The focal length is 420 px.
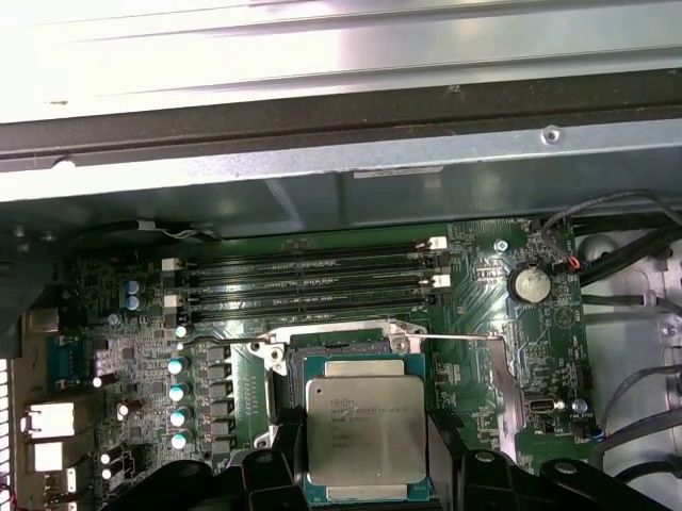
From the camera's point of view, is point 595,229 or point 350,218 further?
point 595,229

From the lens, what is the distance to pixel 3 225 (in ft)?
0.553

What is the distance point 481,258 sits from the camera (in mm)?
244

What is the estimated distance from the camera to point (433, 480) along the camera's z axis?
0.433 feet

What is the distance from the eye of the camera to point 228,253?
0.809ft

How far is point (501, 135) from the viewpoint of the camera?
9.8cm

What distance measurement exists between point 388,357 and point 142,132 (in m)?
0.108

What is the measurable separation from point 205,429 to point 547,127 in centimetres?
22.8

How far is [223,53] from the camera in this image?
27.9 centimetres

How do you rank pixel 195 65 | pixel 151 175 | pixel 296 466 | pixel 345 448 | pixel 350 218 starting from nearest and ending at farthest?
pixel 151 175 → pixel 296 466 → pixel 345 448 → pixel 350 218 → pixel 195 65

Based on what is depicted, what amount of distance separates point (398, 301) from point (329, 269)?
43 millimetres

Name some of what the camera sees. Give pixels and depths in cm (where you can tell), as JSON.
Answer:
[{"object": "thin steel wire lever", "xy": [458, 336]}, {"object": "cpu", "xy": [364, 430], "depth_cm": 14.5}, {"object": "board", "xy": [480, 309], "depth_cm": 24.2}]

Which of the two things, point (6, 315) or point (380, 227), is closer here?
point (6, 315)

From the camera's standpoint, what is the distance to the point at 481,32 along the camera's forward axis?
0.277 m

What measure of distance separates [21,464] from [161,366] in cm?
7.8

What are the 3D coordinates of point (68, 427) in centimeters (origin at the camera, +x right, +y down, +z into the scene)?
(-14.0, 8.5, 21.4)

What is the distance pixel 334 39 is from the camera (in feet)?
0.916

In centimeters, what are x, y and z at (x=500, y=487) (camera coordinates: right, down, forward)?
(3.6, 5.1, 9.4)
